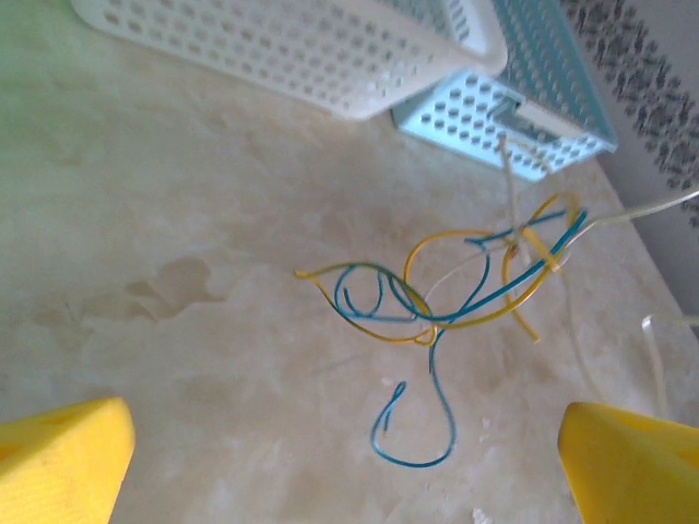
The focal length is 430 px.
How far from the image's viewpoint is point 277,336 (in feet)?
0.734

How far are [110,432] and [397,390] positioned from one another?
186 mm

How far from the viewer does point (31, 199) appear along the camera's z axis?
0.607ft

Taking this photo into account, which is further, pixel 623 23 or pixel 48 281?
pixel 623 23

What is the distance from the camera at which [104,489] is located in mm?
85

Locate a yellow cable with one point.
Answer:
[459, 231]

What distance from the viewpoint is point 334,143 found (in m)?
0.305

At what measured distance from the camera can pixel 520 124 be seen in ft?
1.132

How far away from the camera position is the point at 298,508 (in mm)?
195

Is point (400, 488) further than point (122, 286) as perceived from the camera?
Yes

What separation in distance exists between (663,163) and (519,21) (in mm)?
295

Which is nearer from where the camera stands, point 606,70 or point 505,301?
point 505,301

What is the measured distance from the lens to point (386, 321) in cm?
26.7

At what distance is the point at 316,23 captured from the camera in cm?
21.6

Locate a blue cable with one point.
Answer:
(414, 464)

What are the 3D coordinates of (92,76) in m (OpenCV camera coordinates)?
(-0.131, -0.099, 0.223)

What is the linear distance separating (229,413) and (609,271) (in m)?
0.443

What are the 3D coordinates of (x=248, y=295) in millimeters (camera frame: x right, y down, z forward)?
(-49, 15, 224)

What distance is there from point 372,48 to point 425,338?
177 millimetres
